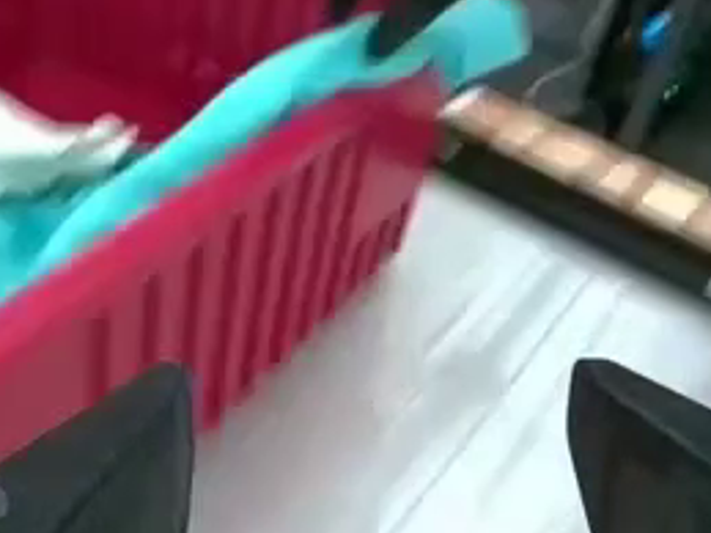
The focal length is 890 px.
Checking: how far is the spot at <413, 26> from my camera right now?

44.8 centimeters

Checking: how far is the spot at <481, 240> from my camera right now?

78.3 centimeters

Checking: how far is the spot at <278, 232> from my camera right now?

43.4 centimeters

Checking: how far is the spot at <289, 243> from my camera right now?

45.8 centimeters

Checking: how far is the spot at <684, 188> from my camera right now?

86.9 centimeters

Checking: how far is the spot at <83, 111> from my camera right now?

73.8 centimeters

